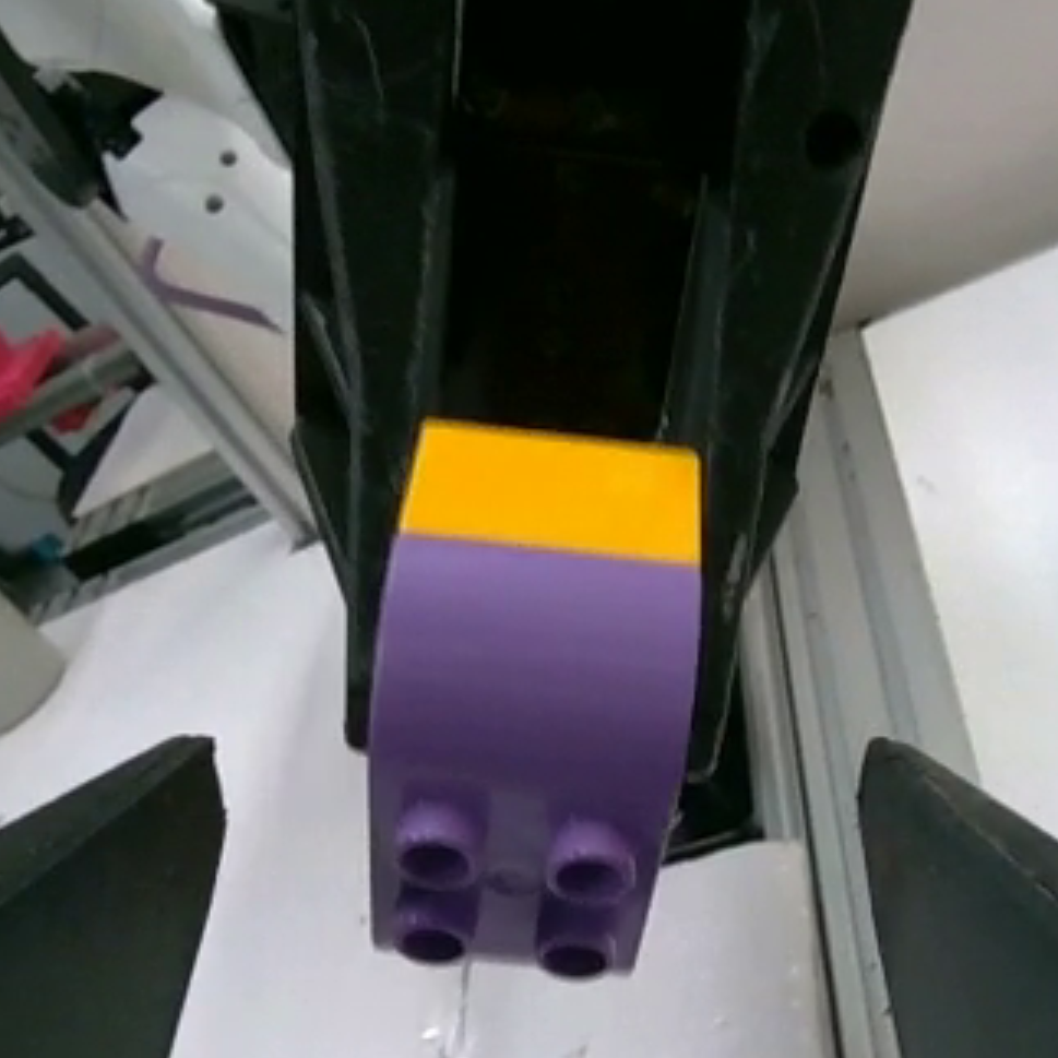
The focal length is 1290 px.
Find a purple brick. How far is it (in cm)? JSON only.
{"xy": [525, 709], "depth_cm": 12.6}
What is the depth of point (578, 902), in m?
0.13
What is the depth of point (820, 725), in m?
0.53
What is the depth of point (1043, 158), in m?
0.71
